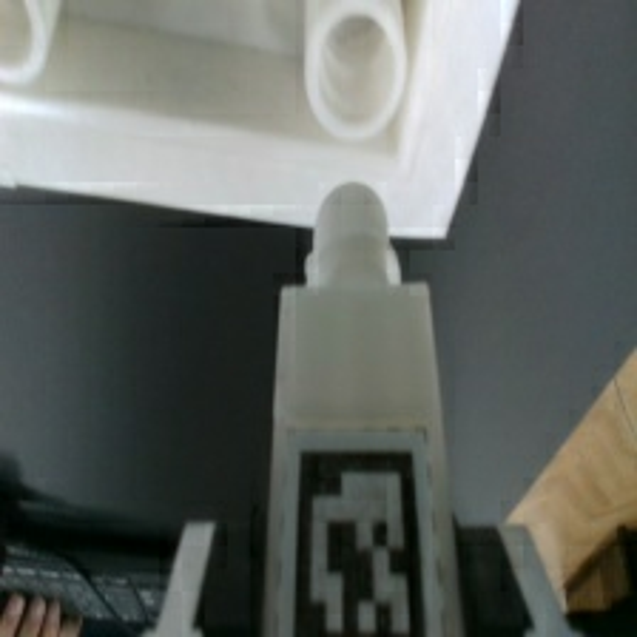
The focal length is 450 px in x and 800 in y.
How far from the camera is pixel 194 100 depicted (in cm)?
16.4

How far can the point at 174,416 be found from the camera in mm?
329

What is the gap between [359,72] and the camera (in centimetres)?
16.1

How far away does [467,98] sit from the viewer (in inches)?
6.08

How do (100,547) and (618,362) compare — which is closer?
(618,362)

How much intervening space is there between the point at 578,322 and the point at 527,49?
0.13 m

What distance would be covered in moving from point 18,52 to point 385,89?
0.12 metres

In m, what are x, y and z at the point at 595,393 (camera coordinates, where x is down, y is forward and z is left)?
(0.031, 0.310, -0.187)

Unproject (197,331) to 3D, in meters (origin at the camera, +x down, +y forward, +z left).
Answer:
(0.006, 0.275, 0.077)

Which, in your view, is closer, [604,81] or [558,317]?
[604,81]

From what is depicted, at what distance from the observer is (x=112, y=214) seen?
0.741 ft

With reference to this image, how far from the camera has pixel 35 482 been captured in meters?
0.39

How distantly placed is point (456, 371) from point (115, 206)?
21.1 cm

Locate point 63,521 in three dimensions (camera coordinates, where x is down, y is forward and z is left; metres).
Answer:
(0.112, 0.432, 0.249)

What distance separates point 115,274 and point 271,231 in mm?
91

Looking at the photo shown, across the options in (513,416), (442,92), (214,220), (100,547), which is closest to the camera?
(442,92)

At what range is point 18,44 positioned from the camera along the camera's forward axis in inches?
5.87

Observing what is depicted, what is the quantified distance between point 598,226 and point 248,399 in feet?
0.72

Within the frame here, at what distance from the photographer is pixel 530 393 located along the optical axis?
0.31 meters

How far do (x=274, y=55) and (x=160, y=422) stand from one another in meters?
0.21

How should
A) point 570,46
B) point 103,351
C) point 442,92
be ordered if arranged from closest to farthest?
point 442,92 < point 570,46 < point 103,351

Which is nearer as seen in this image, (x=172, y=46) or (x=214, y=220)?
(x=172, y=46)

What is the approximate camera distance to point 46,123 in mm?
160
